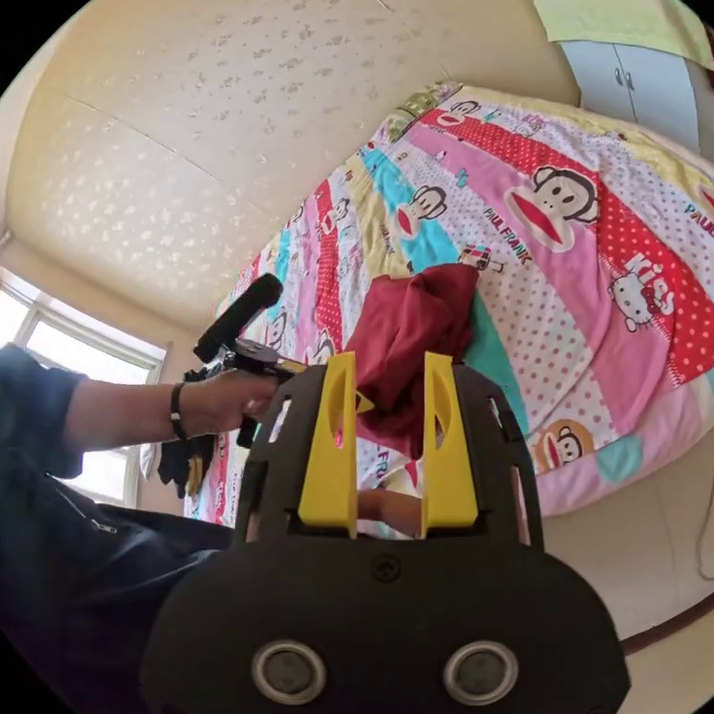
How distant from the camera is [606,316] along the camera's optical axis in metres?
0.230

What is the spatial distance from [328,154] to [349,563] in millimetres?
1577

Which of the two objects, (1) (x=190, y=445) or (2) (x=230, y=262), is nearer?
(1) (x=190, y=445)

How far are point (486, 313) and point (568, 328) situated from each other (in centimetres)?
12.2

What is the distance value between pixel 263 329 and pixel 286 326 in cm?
18.2

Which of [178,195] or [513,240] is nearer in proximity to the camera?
[513,240]

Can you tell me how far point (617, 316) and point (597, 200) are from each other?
0.212m

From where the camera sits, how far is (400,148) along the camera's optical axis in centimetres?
81.3

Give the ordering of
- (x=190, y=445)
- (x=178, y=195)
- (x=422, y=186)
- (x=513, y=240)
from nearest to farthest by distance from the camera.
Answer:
(x=513, y=240) → (x=422, y=186) → (x=190, y=445) → (x=178, y=195)

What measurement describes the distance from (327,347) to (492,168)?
564 mm

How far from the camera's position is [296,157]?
45.44 inches

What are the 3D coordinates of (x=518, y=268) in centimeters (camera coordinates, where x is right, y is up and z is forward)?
(24.3, 13.8, 33.8)

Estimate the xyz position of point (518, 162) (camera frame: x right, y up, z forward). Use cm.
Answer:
(32.6, 41.7, 39.5)

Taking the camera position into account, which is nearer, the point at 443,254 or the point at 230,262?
the point at 443,254

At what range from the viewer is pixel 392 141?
882mm

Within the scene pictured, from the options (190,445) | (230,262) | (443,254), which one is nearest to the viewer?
(443,254)

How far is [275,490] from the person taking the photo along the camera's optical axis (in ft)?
0.214

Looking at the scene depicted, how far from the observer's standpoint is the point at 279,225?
1.463 metres

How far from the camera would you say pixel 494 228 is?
1.287 feet

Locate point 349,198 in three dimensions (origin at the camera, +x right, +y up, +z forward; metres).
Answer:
(-0.039, 0.615, 0.918)

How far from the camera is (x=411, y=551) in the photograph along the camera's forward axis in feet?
0.148

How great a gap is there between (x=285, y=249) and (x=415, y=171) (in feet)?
2.556

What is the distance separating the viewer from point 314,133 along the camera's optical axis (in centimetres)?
105.6
